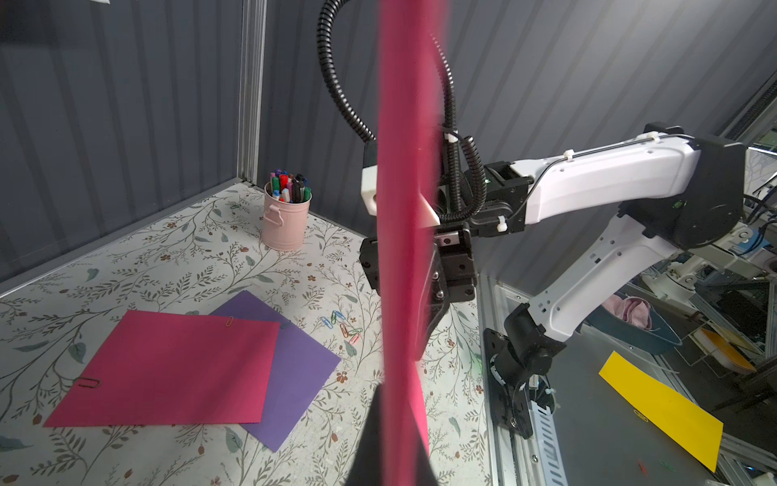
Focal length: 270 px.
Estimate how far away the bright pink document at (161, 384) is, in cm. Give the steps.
Real span ≈ 15.2 cm
Edge pixels: (160, 313), (163, 424)
Span in pixels = √((163 − 160)² + (424 − 313)²) = 111 px
Distance = focal length × real span ÷ span in pixels = 270 × 15.2 ÷ 111 = 37.0 cm
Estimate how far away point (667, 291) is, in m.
1.047
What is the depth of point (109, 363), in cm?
34.3
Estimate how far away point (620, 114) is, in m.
0.557
